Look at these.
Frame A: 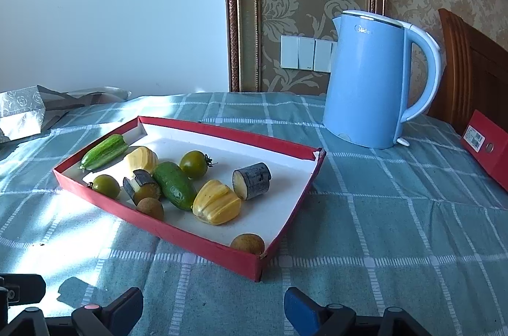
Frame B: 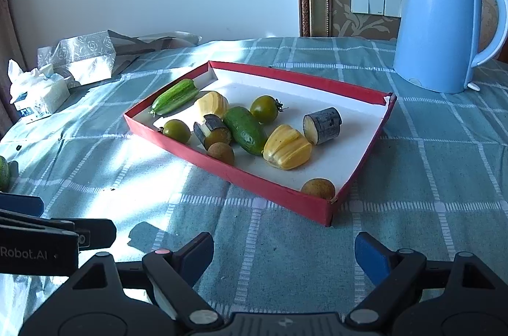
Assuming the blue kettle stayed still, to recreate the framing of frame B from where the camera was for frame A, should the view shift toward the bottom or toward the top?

toward the bottom

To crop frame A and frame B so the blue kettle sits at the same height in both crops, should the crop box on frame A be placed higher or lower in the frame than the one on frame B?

lower

